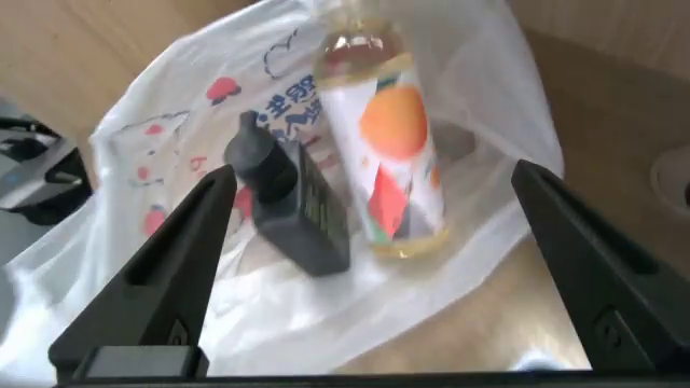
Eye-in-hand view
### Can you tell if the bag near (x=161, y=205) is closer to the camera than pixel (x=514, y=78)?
No.

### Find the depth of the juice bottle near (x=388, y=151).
Depth: 20.8 centimeters.

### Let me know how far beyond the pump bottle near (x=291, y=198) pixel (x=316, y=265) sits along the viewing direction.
My estimate is 5.1 centimeters.

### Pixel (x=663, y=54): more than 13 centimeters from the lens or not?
Yes.

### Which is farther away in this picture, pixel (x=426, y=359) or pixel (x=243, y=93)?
Pixel (x=243, y=93), it's more distant.

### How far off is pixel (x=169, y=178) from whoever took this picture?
29.3 centimeters or so.

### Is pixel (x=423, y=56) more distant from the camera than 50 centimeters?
No.

